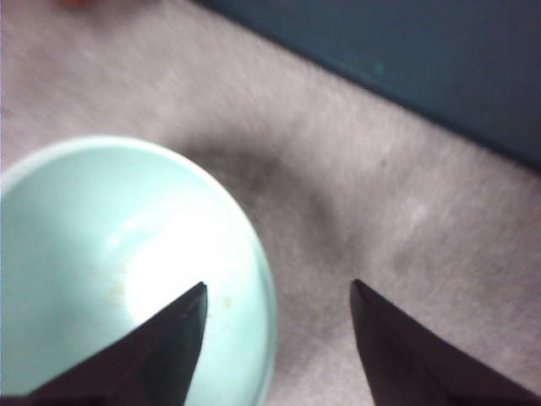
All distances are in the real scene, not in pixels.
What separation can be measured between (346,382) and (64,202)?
0.454ft

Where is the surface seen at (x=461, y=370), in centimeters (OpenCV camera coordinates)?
(3.5, 3.2, 7.3)

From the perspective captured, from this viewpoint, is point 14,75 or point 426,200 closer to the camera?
point 426,200

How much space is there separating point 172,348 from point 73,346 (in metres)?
0.102

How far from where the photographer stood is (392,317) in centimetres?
9.5

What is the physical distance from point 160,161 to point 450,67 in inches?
4.95

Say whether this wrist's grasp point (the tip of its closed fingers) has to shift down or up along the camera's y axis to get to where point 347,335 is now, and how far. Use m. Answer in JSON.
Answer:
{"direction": "down", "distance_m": 0.027}

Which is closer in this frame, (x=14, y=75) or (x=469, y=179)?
(x=469, y=179)

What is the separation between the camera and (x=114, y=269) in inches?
7.23

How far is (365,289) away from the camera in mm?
113

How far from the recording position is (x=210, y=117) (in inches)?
7.20

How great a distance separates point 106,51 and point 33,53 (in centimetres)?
4.3

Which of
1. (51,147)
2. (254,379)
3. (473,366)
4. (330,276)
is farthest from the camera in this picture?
(51,147)

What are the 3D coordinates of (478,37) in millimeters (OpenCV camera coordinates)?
(85, -69, 161)

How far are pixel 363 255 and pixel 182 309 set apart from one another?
0.089m

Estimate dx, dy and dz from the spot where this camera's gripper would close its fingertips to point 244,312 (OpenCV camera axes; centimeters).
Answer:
(-1.5, 1.9, 4.3)

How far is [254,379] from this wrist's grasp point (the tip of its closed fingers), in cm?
4.3

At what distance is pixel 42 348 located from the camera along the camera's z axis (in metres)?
0.158

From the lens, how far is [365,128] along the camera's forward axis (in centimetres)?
16.9

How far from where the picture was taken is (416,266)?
0.160 metres

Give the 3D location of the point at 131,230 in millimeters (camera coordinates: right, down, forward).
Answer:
(-68, 13, 179)

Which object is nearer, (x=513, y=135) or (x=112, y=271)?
(x=513, y=135)

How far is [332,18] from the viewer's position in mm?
173

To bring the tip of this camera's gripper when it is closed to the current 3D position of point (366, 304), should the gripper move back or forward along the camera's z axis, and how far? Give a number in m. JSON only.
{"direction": "back", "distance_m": 0.021}

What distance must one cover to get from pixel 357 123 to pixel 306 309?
0.280ft

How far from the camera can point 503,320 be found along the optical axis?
0.501ft

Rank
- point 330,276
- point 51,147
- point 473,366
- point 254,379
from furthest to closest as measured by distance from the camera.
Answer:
point 51,147
point 330,276
point 254,379
point 473,366
